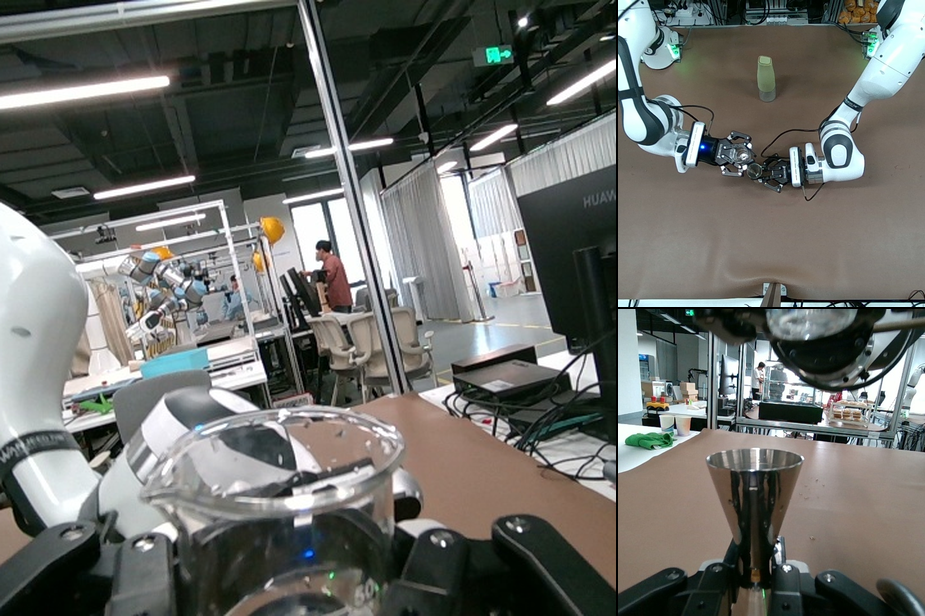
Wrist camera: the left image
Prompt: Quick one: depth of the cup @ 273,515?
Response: Depth: 4 in.

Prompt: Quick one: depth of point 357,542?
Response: Depth: 4 in.

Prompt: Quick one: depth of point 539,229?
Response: Depth: 39 in.

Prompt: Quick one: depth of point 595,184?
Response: Depth: 32 in.

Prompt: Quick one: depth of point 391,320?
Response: Depth: 55 in.

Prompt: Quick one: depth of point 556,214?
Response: Depth: 37 in.

